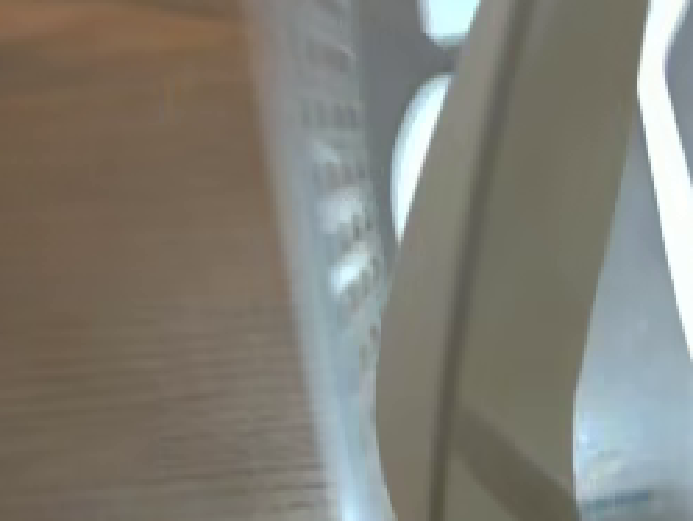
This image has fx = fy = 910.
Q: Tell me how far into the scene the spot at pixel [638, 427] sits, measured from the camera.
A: Close to 258 mm.
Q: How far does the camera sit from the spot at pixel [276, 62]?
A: About 255 mm from the camera.
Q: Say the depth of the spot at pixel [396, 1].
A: Depth: 248 mm.
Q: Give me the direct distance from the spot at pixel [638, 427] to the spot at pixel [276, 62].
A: Roughly 147 mm in a straight line.
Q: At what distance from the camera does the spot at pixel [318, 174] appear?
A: It's roughly 258 mm from the lens.
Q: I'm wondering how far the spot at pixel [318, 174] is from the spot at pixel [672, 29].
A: It's about 106 mm.
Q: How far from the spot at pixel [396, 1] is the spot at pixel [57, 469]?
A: approx 163 mm
